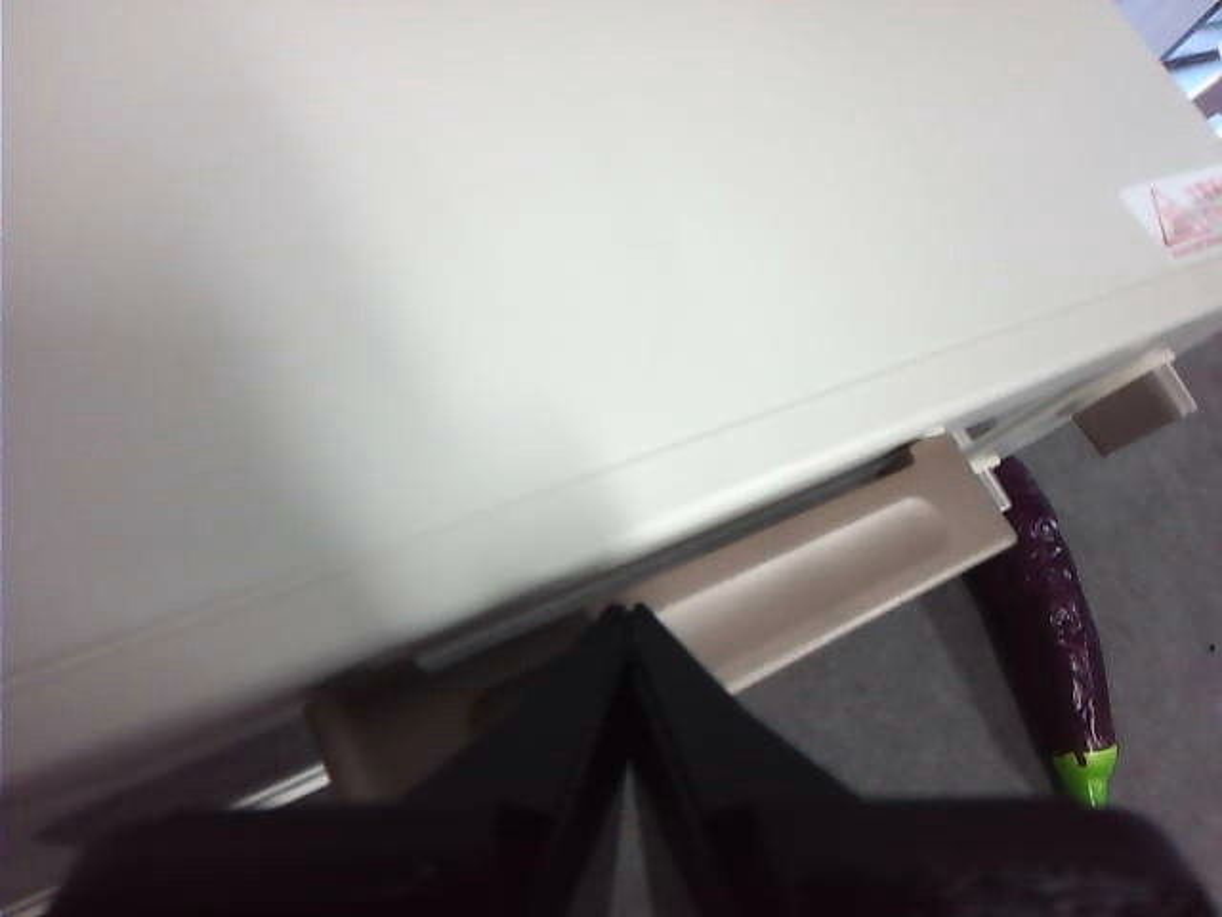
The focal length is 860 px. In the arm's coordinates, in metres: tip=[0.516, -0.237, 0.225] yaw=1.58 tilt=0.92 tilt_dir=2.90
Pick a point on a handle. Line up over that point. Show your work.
Handle: pixel (820, 572)
Spot straight below the gripper: (632, 668)
Gap right in the picture: about 0.039 m
Gap up in the picture: about 0.023 m
Picture right, in the arm's axes = (cos(yaw), sin(yaw)) = (cos(1.58), sin(1.58)) = (-0.009, 1.000)
Picture up, in the arm's axes = (-sin(yaw), cos(yaw)) = (-1.000, -0.009)
Move = gap right * picture right + gap up * picture up = 0.039 * (-0.009, 1.000) + 0.023 * (-1.000, -0.009) = (-0.023, 0.039) m
Goal = tip + move = (0.516, -0.237) + (-0.023, 0.039) = (0.493, -0.198) m
Distance to move = sqrt((-0.023)^2 + 0.039^2) = 0.045 m
Lined up before the move (within 0.02 m)? 0.045 >= 0.02, so no
